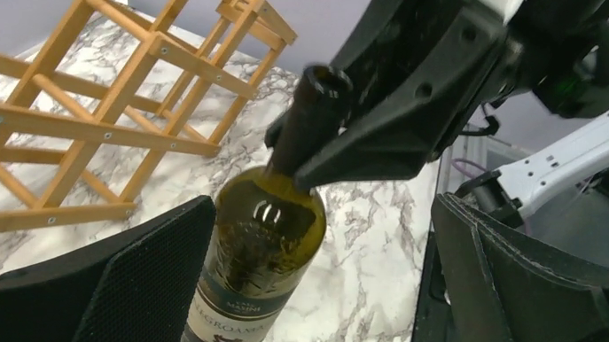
Query: If you swept your eyes down from the top edge of the picture, which of the label at (231,334) or the bottle at (270,221) would you come to first?
A. the bottle
B. the label
Result: A. the bottle
Query: If the camera image were accidentally flipped horizontally once, which side of the gripper would the label at (231,334) be on, right or left?
A. right
B. left
Result: A. right
